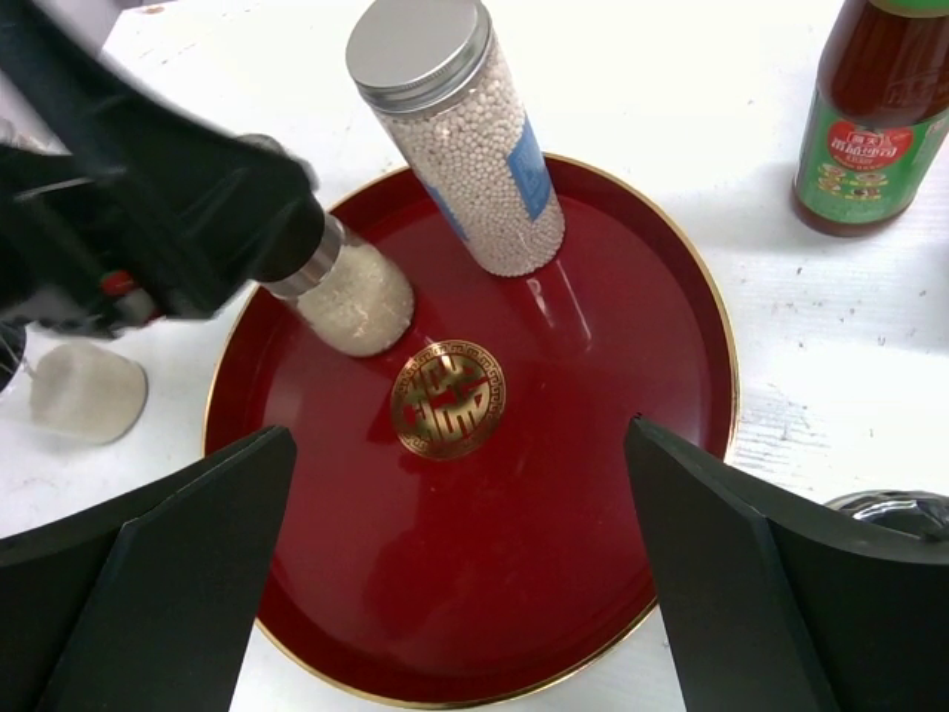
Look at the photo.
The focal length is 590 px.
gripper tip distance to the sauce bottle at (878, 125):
20.3 cm
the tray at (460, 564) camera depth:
29.5 cm
